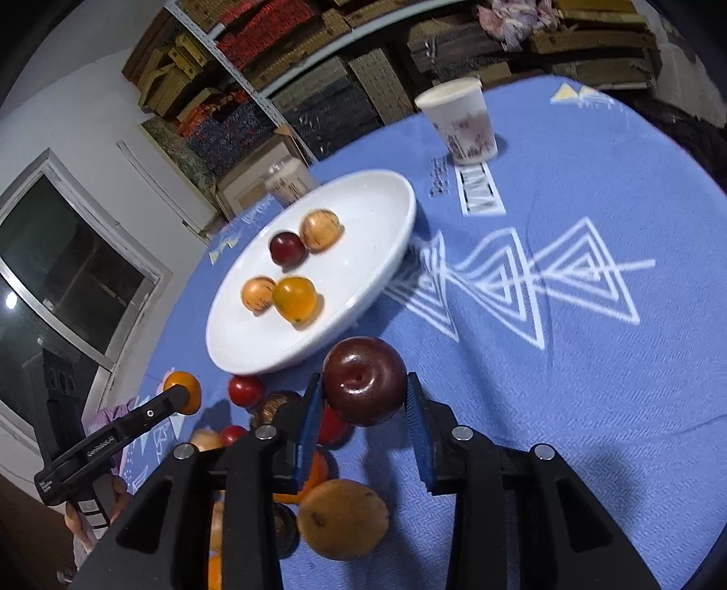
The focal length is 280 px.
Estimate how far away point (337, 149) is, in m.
1.223
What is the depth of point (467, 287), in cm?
16.7
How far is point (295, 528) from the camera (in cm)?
13.2
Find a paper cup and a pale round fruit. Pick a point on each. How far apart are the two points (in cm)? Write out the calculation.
Paper cup: pixel (455, 107), depth ~ 20.0 cm
Pale round fruit: pixel (321, 228), depth ~ 26.9 cm
Gap in the image plane ~ 16.6 cm
Depth gap = 26.9 - 20.0 = 6.9 cm
Straight-line distance = sqrt(gap in the image plane**2 + depth gap**2) = sqrt(16.6**2 + 6.9**2) = 18.0 cm
